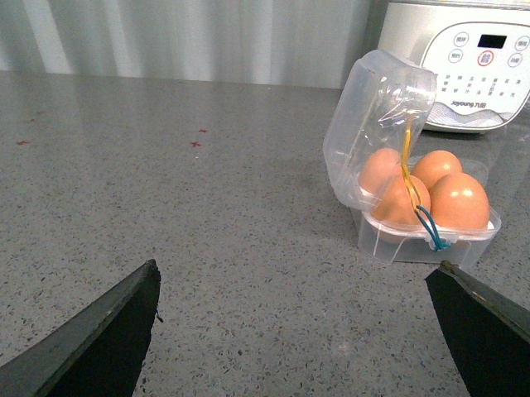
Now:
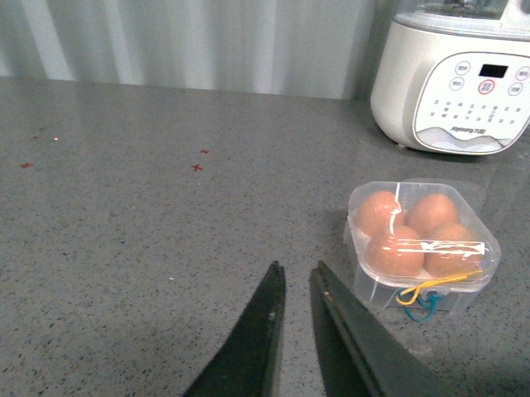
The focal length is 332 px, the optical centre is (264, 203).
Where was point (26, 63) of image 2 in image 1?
[25, 57]
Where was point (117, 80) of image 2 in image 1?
[116, 73]
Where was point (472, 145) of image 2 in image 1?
[473, 120]
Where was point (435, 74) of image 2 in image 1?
[433, 47]
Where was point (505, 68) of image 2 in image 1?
[504, 38]
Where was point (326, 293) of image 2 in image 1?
on the gripper
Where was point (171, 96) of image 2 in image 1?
[170, 86]
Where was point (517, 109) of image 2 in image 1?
[518, 81]
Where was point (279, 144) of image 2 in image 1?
[278, 124]
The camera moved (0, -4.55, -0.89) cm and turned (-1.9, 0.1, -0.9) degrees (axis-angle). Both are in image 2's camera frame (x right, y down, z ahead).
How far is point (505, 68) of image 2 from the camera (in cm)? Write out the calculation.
Match in image 1: (504, 38)
Lens distortion: small
Corrected for the turn = (504, 38) rotated by (1.9, -0.1, 0.9) degrees = (510, 28)
Parallax in y = 28 - 68 = -40 px
Pixels from centre = 28 - 203 = -175 px
Depth = (focal length * move down - pixels from centre * move ahead) / parallax = (332 * (-4.55) - (-175) * (-0.89)) / (-40) = (-1510.6 - 155.75) / (-40) = -1666.35 / (-40) = 41.7 cm
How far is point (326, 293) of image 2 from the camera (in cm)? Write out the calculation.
Match in image 1: it moves with the camera, so can't triangulate
Estimated depth ≈ 8.2 cm
